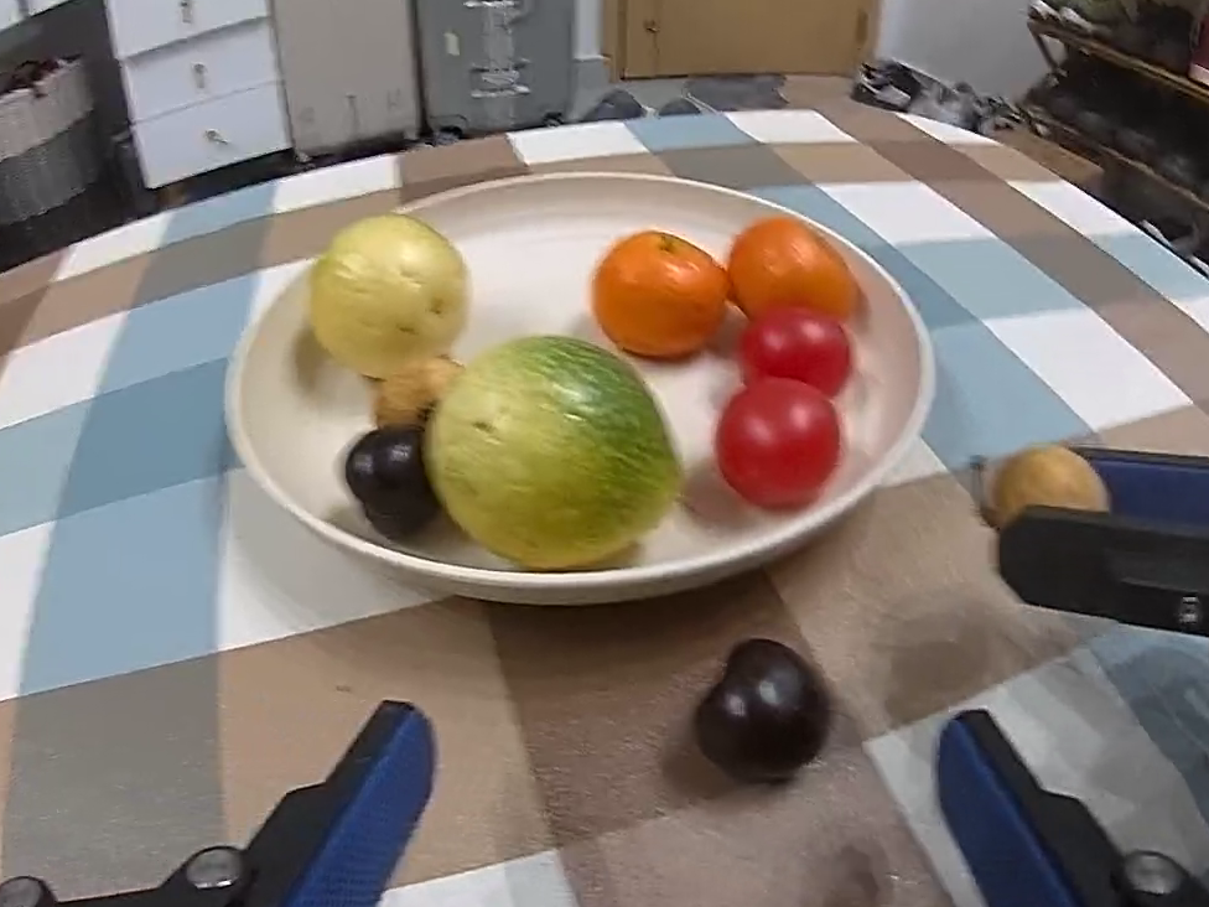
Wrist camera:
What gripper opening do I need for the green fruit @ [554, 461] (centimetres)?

Close to 5.0 cm.

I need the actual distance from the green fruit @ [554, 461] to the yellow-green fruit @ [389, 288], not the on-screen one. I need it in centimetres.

Best guess: 9.3 cm.

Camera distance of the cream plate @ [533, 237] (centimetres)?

Its depth is about 27.6 cm.

